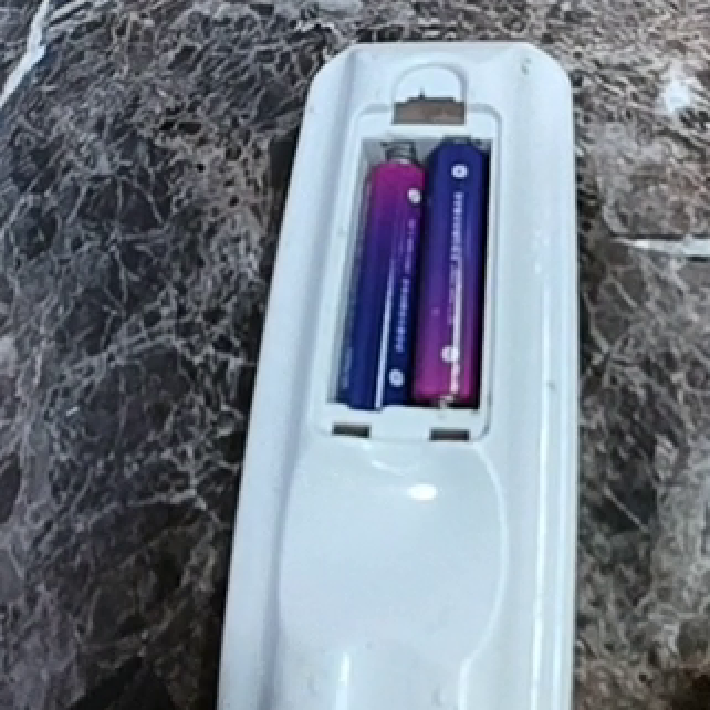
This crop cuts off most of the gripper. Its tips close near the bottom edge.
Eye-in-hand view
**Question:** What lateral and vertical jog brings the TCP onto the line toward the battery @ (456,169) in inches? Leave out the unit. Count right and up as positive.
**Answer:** [-0.1, 2.2]

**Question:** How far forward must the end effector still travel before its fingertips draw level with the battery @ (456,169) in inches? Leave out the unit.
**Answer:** 2.2

